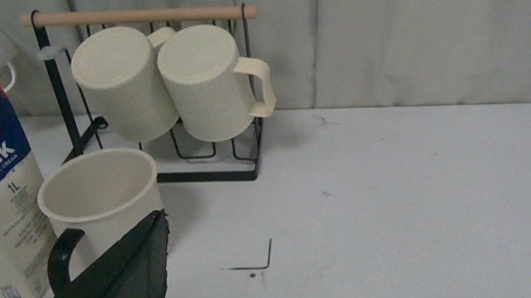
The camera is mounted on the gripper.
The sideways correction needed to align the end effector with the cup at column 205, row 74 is 3.8 in to the left.
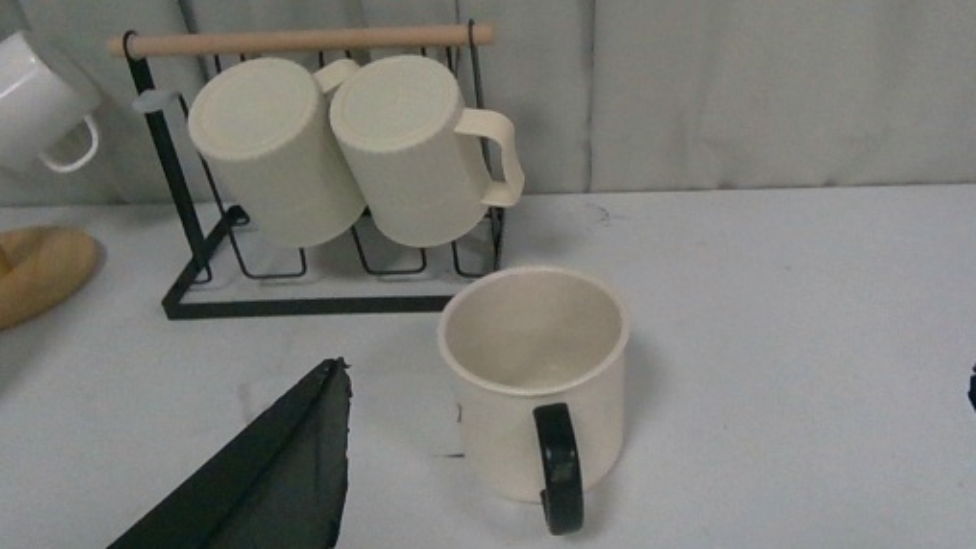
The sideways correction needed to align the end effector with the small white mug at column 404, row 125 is 4.0 in to the left.
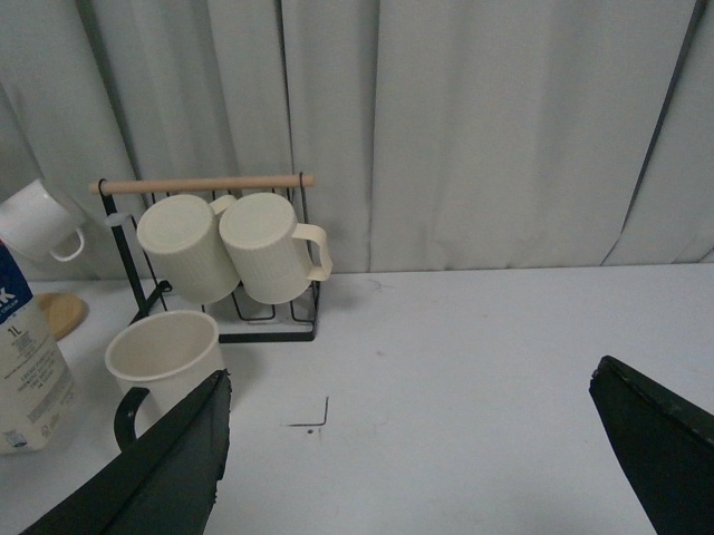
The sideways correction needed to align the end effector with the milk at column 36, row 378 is 10.6 in to the left.
